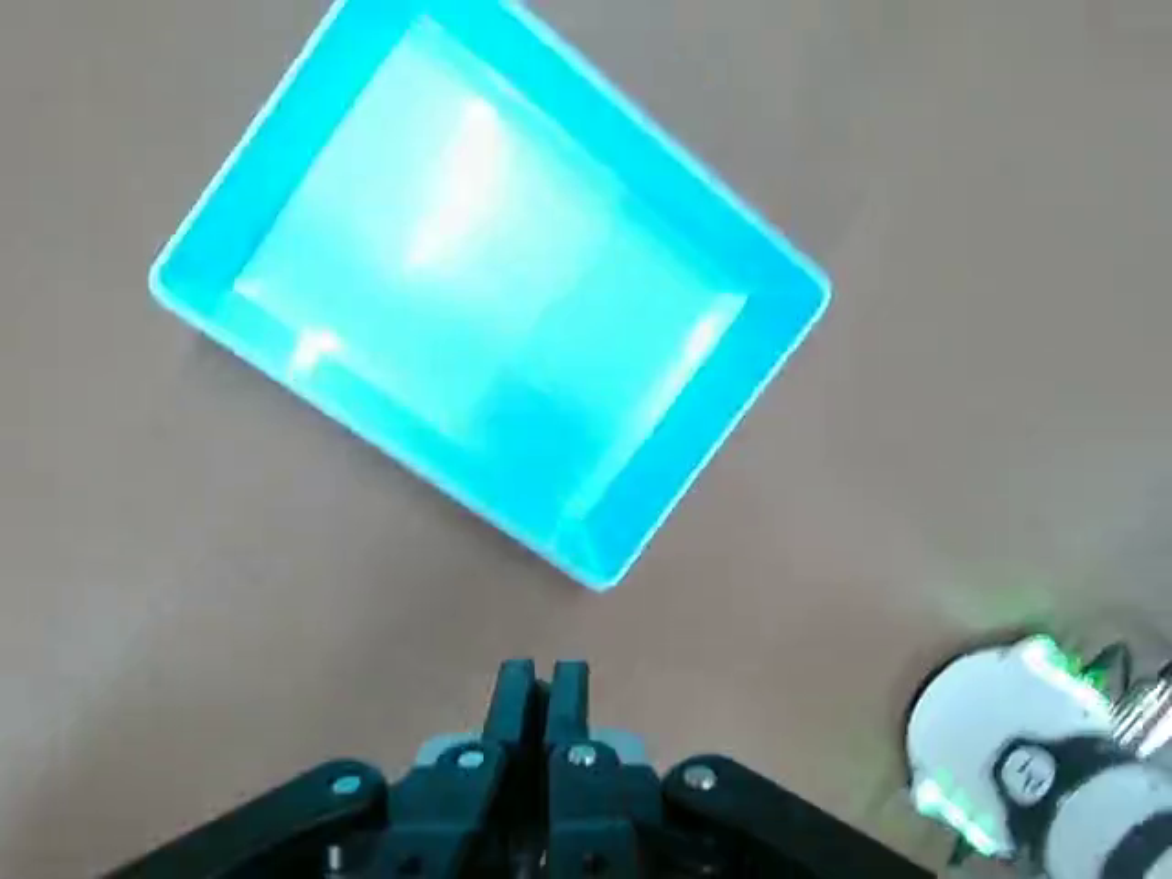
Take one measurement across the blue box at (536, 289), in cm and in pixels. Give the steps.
True span ~ 32.2 cm
Edges: (268, 103), (731, 425)
Span in the image = sqrt((731 - 268)**2 + (425 - 103)**2) = 564 px
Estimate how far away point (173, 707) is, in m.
0.521
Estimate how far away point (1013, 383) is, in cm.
58.6
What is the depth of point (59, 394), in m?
0.466
